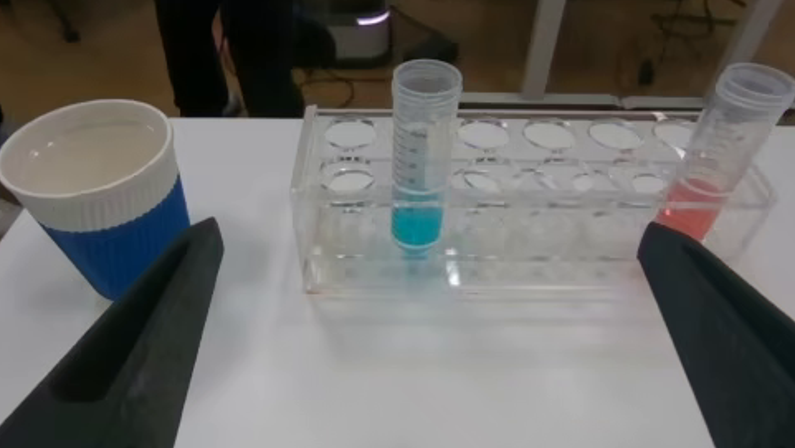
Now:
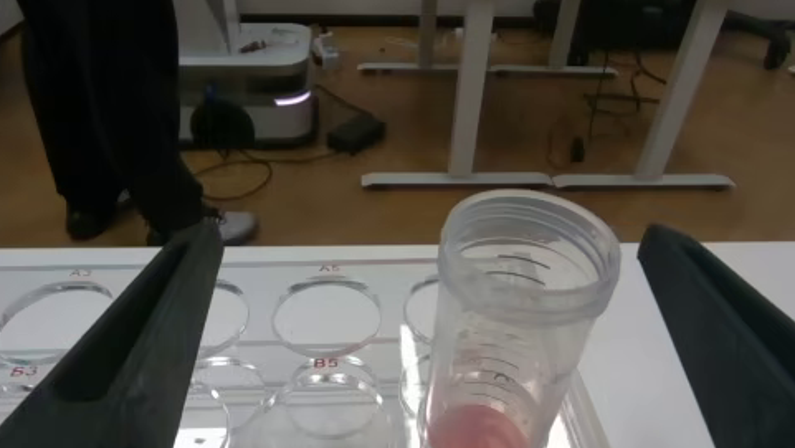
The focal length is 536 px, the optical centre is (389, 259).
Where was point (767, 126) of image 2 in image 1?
out of view
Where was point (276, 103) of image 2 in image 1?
[358, 23]
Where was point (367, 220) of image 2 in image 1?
hidden
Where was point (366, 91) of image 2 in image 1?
[436, 11]
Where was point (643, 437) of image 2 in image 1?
[755, 230]
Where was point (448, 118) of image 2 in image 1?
[518, 38]
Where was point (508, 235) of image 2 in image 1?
[746, 87]
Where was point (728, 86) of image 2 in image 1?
out of view
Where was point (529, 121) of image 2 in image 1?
[599, 43]
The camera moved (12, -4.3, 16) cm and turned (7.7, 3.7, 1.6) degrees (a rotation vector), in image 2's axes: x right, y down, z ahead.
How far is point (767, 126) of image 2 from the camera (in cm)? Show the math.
Match in image 1: out of view, so can't triangulate
Depth ≈ 207.0 cm
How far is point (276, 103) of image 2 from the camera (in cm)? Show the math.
Match in image 1: (358, 23)
Lens distortion: small
Without the rotation = (358, 23) rotated by (-7.7, -3.7, -1.6) degrees = (320, 105)
Parallax in x = 320 - 276 = 44 px
Pixels from centre = 320 - 389 = -69 px
Depth = (focal length * move right - pixels from centre * move ahead) / parallax = (536 * 12 - (-69) * 16) / 44 = (6432 - (-1104)) / 44 = 7536 / 44 = 171.3 cm
